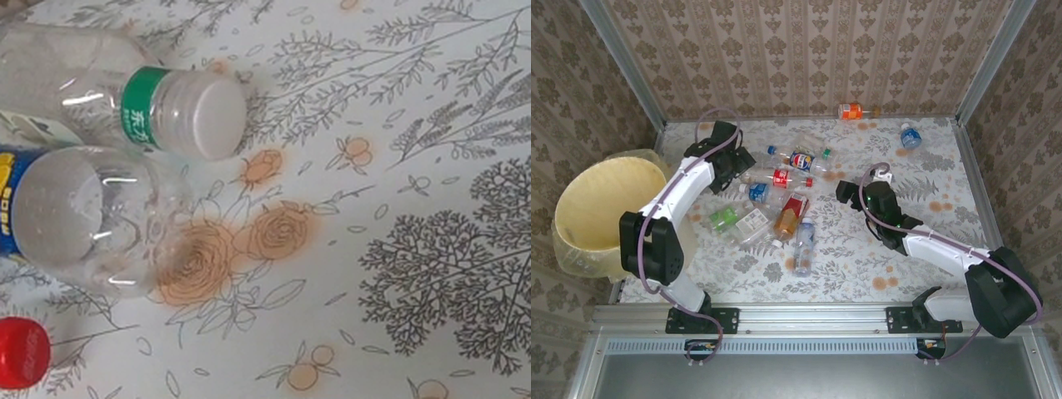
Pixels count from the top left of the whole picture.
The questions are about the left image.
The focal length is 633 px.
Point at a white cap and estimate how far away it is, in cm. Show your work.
Pixel: (206, 117)
Edges: (155, 115), (246, 115)
Apparent size = 246 − 155 = 91 px
Physical size ≈ 4.2 cm
Depth = focal length × physical size / apparent size = 633 × 4.2 / 91 = 29.2 cm
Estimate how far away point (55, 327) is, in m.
0.308
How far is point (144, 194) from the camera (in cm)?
25.7
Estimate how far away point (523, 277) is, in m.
0.220
